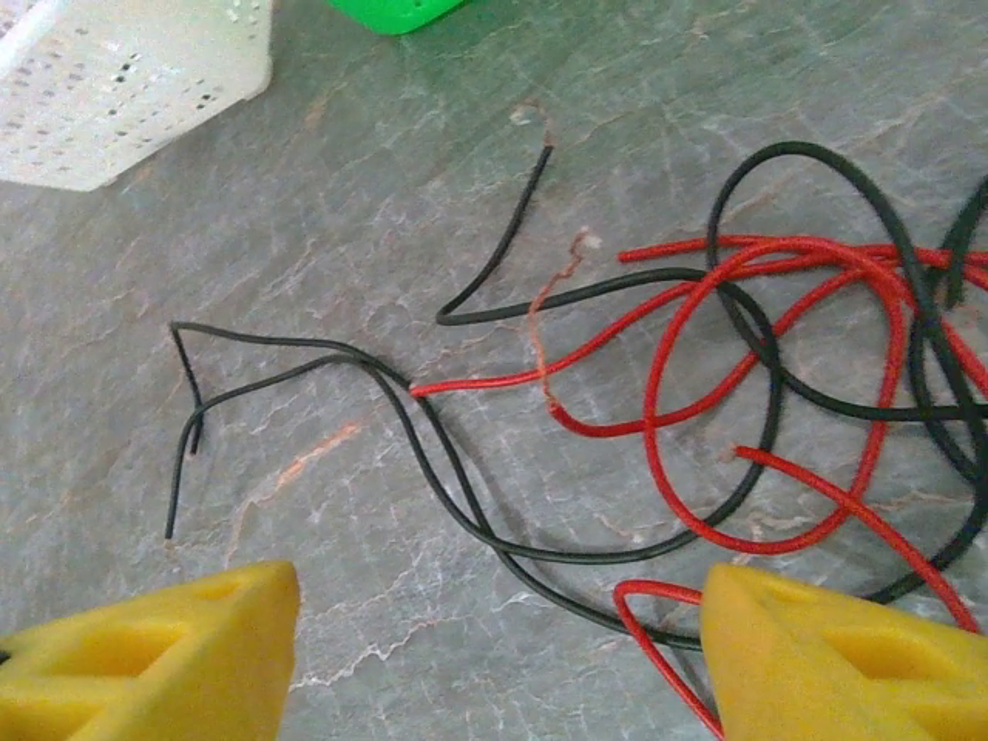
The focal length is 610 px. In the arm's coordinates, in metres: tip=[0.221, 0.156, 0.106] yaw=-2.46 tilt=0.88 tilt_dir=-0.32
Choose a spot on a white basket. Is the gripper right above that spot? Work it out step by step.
White basket: at (104, 81)
Going straight down, the gripper lands at: (685, 559)
Offset right in the image ≈ -0.239 m
Offset up in the image ≈ 0.216 m
Image right, in the arm's axes = (cos(yaw), sin(yaw)) = (cos(-2.46), sin(-2.46)) = (-0.777, -0.630)
Image up, in the arm's axes = (-sin(yaw), cos(yaw)) = (0.630, -0.777)
Move = offset right × image right + offset up × image up = -0.239 × (-0.777, -0.630) + 0.216 × (0.630, -0.777) = (0.322, -0.017) m
Goal = tip + move = (0.221, 0.156) + (0.322, -0.017) = (0.543, 0.139) m
Distance to move = √(0.322² + (-0.017)²) = 0.322 m
Lined up (within 0.02 m)? 0.322 ≥ 0.02, so no
